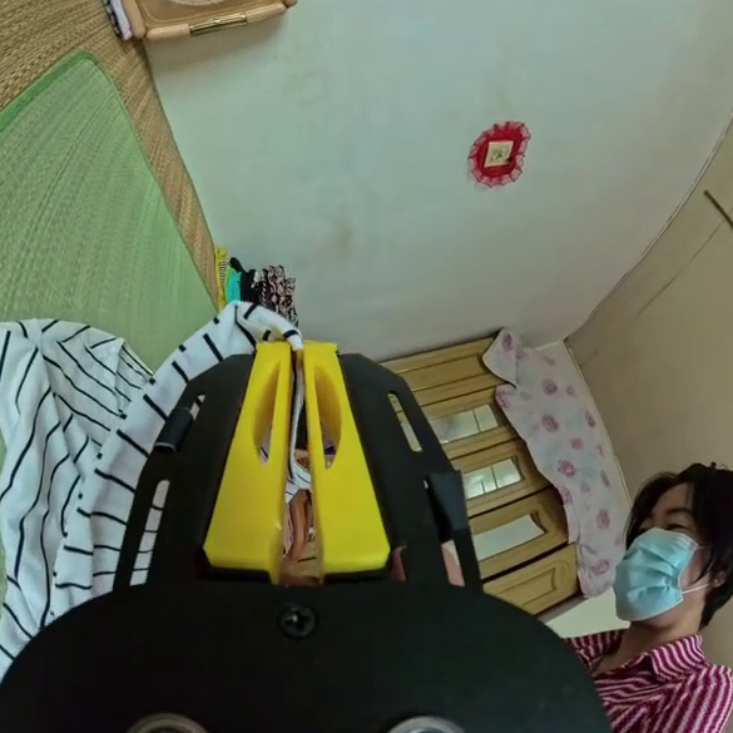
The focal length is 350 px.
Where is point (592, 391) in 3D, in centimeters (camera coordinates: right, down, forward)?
(220.2, 24.9, 310.3)

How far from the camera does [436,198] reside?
1283 mm

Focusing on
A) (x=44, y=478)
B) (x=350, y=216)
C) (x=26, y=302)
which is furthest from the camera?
(x=350, y=216)

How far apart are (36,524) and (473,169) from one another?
4.865ft

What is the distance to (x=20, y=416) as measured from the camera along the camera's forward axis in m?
0.162

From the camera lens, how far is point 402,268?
1614 millimetres

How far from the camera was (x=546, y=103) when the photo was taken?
0.978 m

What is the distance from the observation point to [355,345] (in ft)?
7.123

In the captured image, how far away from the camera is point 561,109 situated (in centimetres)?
101.2

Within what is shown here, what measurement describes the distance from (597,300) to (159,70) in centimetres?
327.9

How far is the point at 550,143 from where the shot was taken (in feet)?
3.774

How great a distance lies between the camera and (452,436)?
2.267m

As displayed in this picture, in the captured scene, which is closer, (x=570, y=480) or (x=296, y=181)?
(x=296, y=181)

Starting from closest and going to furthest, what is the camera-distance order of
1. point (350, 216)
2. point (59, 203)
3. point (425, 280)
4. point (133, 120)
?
point (59, 203) → point (133, 120) → point (350, 216) → point (425, 280)

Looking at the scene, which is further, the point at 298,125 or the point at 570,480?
the point at 570,480

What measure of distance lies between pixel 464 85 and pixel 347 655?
1.263 m

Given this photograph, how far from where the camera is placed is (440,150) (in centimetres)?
108.3

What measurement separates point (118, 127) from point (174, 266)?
32.3 cm

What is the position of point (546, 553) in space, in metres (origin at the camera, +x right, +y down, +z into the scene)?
(1.160, 1.136, 1.903)

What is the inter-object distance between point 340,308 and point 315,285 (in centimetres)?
25.6

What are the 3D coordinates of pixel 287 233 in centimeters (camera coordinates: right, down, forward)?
(-27.8, -48.8, 121.3)

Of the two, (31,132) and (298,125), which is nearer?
(31,132)

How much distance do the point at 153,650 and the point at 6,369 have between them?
0.819 feet
